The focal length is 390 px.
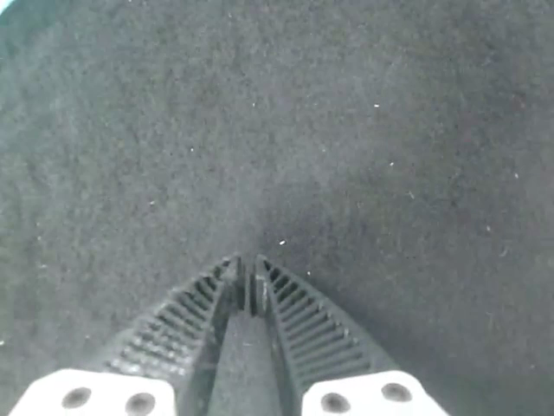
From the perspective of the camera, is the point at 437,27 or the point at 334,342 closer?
the point at 334,342

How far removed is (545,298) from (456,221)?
35 mm

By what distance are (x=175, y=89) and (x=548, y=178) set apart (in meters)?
0.128

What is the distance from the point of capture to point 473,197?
127 millimetres

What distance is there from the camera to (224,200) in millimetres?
135

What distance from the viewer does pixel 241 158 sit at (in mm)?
136

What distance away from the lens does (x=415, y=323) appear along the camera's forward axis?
0.125 meters

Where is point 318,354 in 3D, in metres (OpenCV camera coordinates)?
(0.011, 0.034, 0.090)

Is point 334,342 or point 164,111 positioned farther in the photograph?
point 164,111

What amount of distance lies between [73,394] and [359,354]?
60 millimetres

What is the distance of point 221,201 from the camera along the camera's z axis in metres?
0.135

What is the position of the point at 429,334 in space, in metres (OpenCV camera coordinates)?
(0.050, 0.041, 0.124)

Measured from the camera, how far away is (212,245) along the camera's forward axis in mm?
134

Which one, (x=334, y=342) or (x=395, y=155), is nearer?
(x=334, y=342)

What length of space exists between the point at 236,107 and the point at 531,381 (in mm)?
129

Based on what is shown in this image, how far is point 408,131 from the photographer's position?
13.1cm

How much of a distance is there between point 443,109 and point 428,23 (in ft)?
0.099

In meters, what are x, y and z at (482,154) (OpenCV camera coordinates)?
(0.068, -0.016, 0.128)

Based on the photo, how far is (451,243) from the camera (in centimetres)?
12.6

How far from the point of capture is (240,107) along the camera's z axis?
13.8cm

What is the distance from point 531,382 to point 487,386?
0.53 inches
